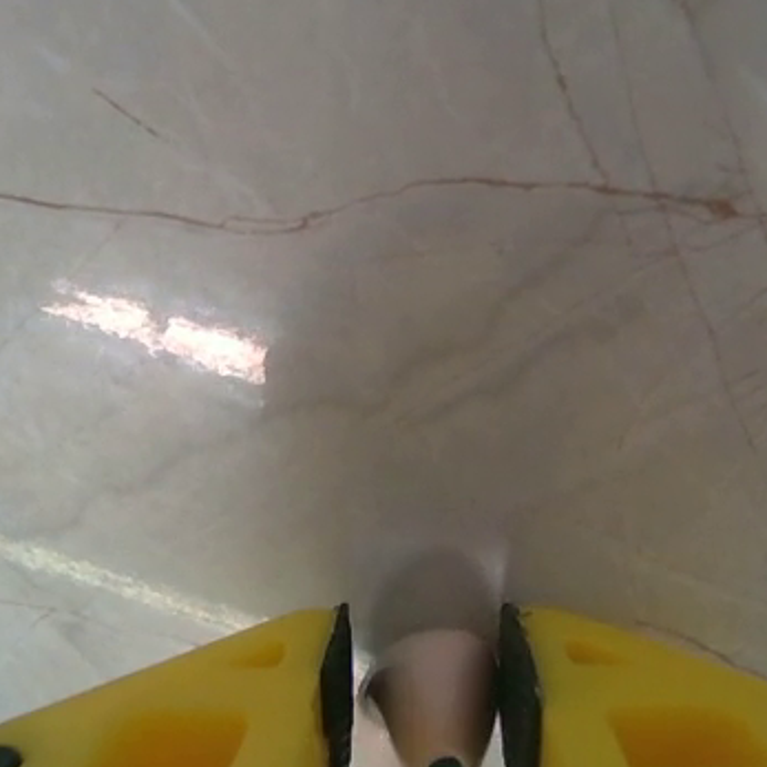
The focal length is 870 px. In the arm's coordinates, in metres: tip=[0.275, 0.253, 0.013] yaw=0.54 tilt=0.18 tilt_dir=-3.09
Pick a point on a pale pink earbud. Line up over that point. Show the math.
Pale pink earbud: pixel (434, 681)
Spot straight below the gripper: (423, 653)
Offset right in the picture ~ 0.001 m
Offset up in the picture ~ 0.000 m
Picture right, in the arm's axes = (cos(yaw), sin(yaw)) = (cos(0.54), sin(0.54)) = (0.858, 0.514)
Picture up, in the arm's axes = (-sin(yaw), cos(yaw)) = (-0.514, 0.858)
Move = offset right * picture right + offset up * picture up = 0.001 * (0.858, 0.514) + 0.000 * (-0.514, 0.858) = (0.001, 0.001) m
Target = tip + move = (0.275, 0.253) + (0.001, 0.001) = (0.276, 0.254) m
Length of the move = sqrt(0.001**2 + 0.001**2) = 0.001 m
Lined up already (within 0.02 m)? 0.001 < 0.02, so yes
